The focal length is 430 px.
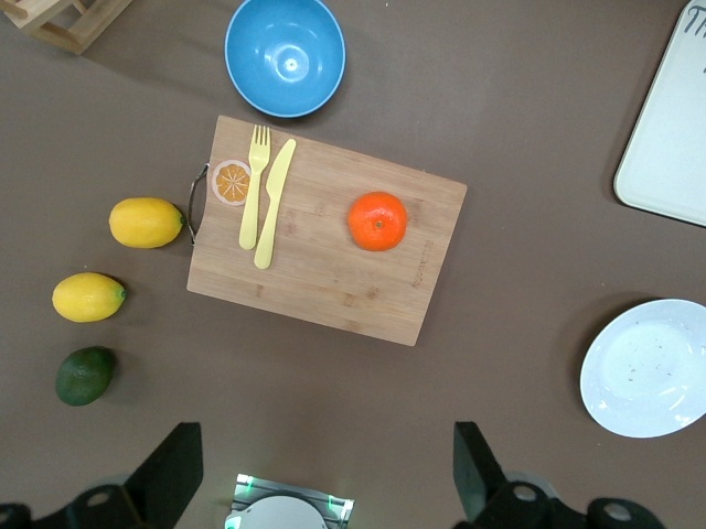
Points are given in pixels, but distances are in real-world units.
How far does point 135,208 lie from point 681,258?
0.742m

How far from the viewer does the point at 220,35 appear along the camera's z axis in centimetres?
52.0

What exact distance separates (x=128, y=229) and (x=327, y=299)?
10.47 inches

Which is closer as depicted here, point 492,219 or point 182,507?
point 182,507

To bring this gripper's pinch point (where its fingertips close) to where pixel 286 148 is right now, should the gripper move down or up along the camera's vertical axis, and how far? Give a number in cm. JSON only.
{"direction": "up", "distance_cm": 21.5}

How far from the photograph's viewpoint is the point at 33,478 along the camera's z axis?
668mm

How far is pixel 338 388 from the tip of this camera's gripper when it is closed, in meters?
0.491

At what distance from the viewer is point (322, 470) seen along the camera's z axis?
676mm

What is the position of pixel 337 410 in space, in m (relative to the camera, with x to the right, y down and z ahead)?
(-0.030, 0.216, 0.649)

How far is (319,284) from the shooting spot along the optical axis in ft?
1.936

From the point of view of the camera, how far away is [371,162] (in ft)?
1.805

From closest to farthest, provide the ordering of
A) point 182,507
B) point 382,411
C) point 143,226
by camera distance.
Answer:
1. point 182,507
2. point 143,226
3. point 382,411

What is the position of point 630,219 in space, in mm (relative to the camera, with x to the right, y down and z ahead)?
(381, -68, 590)

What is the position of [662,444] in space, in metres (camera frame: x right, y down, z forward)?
(0.492, 0.283, 0.682)

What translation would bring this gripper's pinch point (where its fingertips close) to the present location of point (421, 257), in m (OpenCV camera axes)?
(0.099, -0.078, 0.419)

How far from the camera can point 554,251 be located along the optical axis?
59.9 cm

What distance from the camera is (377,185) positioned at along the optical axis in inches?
21.95

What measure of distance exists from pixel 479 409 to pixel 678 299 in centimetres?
33.3

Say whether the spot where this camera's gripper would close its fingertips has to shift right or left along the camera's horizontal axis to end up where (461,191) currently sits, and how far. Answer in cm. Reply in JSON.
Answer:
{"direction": "right", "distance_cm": 14.9}

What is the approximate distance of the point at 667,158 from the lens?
56.7cm

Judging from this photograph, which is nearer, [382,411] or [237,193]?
[237,193]

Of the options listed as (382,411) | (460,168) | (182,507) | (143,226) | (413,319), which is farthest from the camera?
(382,411)

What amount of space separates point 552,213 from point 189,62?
513 millimetres

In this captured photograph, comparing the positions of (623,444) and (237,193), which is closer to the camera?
(237,193)

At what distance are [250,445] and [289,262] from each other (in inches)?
11.96

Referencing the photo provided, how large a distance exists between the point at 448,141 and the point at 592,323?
34.4 centimetres

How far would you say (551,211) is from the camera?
58.5 centimetres
